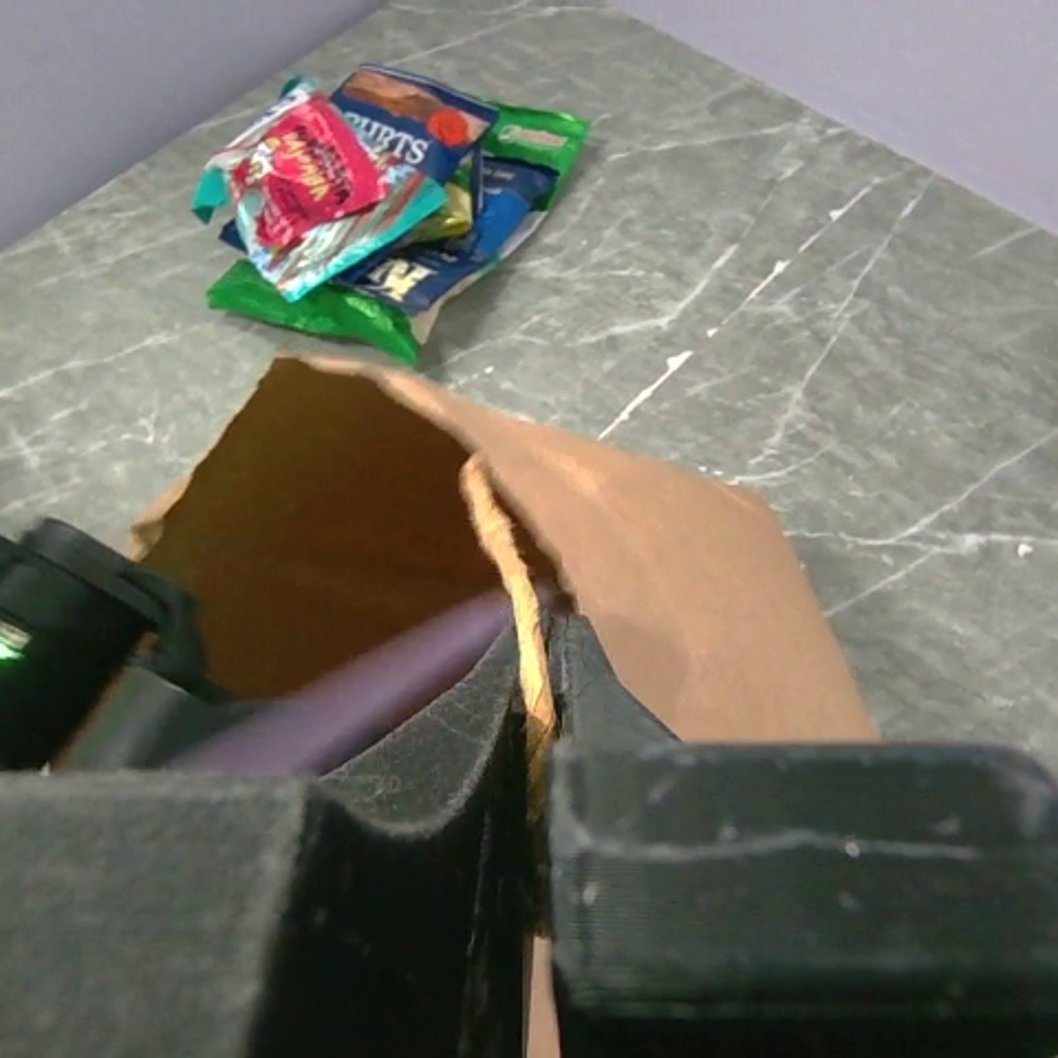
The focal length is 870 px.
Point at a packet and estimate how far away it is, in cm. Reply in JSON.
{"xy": [298, 170], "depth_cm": 58.3}
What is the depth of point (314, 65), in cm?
80.8
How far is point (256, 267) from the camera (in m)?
0.628
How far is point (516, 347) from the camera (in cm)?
63.8
